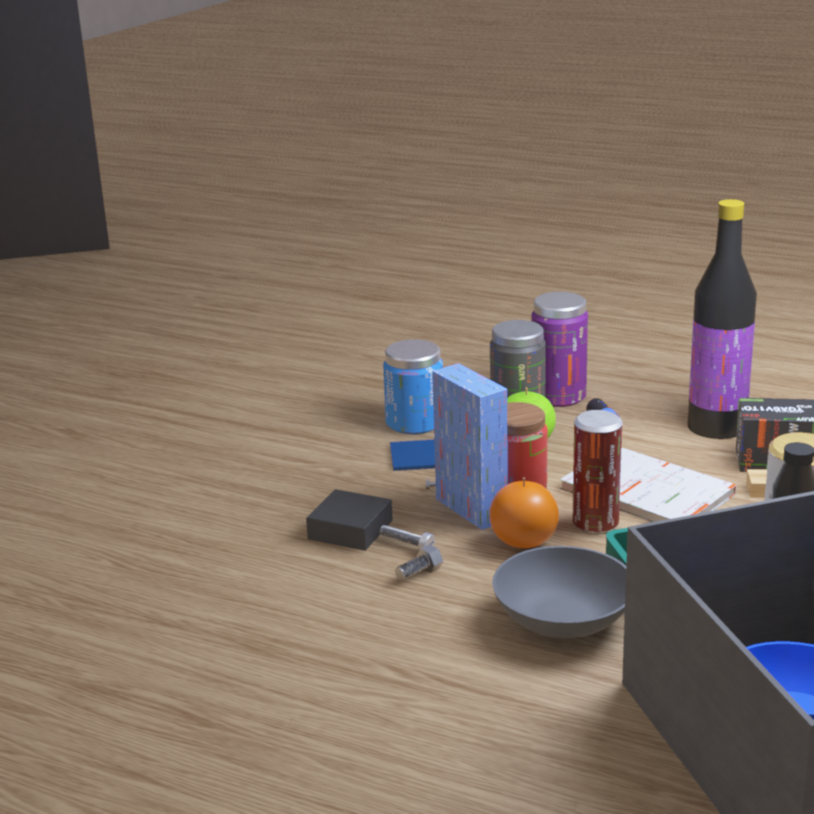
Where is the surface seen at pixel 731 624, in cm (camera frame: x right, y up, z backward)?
(30.8, -20.7, -130.5)

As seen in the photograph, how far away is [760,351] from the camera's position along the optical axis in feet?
6.625

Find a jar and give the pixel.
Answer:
(410, 385)

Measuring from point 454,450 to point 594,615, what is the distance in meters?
0.277

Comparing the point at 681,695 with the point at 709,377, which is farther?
the point at 709,377

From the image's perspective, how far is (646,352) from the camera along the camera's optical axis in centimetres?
202.9

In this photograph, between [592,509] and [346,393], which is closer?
[592,509]

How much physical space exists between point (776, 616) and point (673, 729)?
0.187 meters

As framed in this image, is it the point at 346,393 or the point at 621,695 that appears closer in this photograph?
the point at 621,695

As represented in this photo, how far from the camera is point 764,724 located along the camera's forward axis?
3.395 ft

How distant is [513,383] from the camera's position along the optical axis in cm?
178.8

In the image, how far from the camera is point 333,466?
1.732m

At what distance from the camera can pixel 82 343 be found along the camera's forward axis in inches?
84.31

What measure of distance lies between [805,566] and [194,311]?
123.7 cm

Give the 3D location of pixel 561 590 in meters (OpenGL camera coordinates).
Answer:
(0.161, -0.192, -1.439)

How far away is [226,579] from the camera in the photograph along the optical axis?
4.901ft

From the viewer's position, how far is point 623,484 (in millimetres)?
1632

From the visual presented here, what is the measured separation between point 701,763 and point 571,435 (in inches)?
26.90
